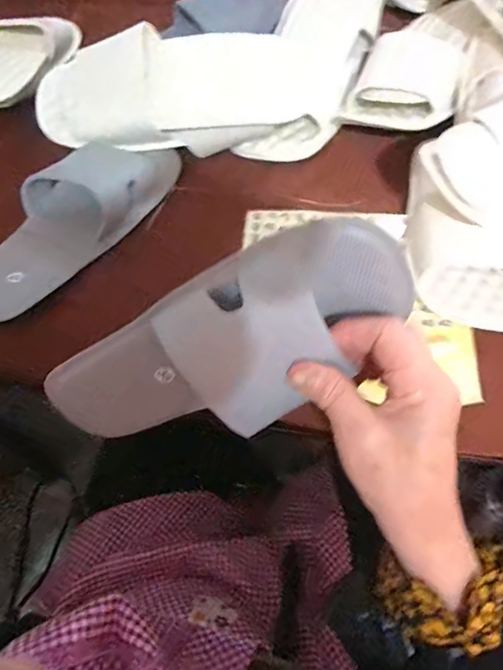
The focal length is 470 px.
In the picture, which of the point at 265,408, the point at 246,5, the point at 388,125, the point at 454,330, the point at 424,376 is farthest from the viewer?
the point at 246,5

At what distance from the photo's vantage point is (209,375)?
0.820ft

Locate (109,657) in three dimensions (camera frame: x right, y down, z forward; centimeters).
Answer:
(-9.2, 21.0, 30.9)

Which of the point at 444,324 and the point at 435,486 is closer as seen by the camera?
the point at 435,486

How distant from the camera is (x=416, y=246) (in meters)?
0.42

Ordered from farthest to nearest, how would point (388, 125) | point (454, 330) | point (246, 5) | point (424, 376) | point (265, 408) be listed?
point (246, 5)
point (388, 125)
point (454, 330)
point (265, 408)
point (424, 376)

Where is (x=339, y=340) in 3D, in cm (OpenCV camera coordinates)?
(4.7, 0.3, 25.5)

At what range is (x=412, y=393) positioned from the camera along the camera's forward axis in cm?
23.2

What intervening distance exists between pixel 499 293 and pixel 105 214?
358 mm

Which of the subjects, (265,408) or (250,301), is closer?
(250,301)

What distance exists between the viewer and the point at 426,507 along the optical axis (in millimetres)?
230

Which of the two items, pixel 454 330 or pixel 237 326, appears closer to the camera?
pixel 237 326

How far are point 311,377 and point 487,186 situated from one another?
0.26 m

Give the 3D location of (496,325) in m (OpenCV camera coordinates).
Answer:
(0.200, -0.008, 0.387)

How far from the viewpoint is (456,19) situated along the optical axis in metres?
0.55

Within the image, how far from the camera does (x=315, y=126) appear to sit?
1.672 ft

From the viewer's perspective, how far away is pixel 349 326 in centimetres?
25.3

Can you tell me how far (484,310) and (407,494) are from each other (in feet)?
0.74

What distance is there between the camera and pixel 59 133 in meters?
0.51

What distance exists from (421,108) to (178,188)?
0.27 m

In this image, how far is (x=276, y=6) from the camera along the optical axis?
583mm

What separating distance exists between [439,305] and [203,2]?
0.44 meters

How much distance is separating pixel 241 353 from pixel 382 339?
0.240ft
